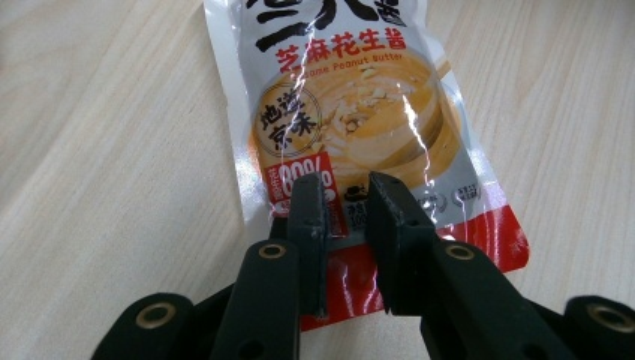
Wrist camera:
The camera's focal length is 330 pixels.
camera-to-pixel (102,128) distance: 113 mm
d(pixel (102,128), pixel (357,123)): 89 mm
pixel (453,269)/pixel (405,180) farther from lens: pixel (405,180)
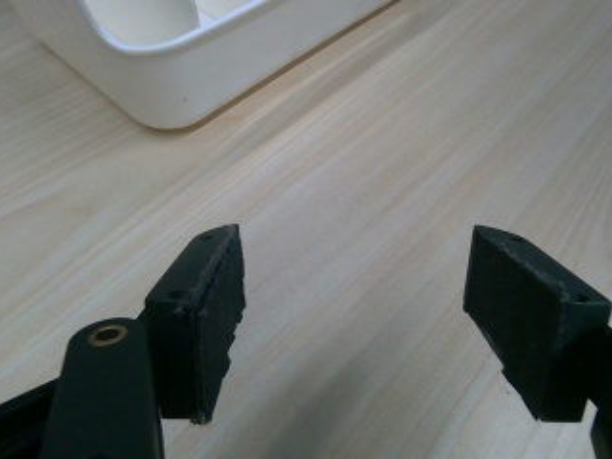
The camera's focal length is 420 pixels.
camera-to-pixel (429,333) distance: 152 mm
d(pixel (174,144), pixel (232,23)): 61 mm
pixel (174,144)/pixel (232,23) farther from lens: pixel (174,144)
